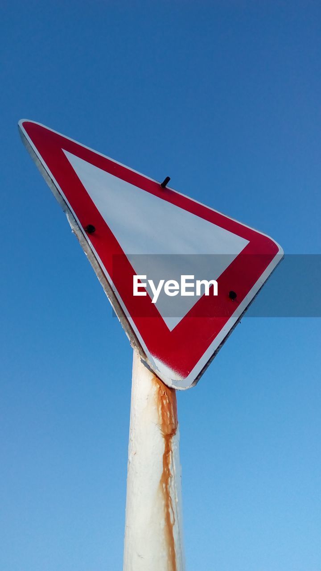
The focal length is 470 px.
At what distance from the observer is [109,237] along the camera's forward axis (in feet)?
3.56

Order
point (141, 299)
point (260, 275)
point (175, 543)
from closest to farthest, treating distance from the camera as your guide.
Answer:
1. point (175, 543)
2. point (141, 299)
3. point (260, 275)

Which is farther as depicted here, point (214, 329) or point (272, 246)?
point (272, 246)

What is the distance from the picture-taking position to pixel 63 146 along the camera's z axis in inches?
49.2

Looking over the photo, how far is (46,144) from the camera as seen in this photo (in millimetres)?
1218

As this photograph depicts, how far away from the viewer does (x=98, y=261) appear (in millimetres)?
1031

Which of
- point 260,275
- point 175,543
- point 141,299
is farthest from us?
point 260,275

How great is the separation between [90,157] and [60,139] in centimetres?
9

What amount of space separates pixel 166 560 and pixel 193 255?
66cm

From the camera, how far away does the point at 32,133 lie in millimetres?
1226

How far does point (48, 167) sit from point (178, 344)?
1.80 feet

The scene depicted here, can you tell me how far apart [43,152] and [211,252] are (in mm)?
499

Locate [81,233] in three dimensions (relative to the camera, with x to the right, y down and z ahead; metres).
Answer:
(-0.18, -0.12, 1.07)

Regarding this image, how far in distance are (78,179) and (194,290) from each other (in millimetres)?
409

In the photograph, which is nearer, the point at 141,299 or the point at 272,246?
the point at 141,299

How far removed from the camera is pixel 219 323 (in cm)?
108

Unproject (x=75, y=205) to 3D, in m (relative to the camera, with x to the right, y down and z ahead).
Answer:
(-0.20, -0.19, 1.11)

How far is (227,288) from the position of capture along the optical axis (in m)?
1.15

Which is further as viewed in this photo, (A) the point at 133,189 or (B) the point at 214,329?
(A) the point at 133,189

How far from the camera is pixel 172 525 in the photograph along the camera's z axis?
2.84ft

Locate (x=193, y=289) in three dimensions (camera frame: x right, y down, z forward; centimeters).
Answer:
(8, 1, 110)

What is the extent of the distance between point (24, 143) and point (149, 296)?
54cm

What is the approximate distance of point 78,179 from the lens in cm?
118
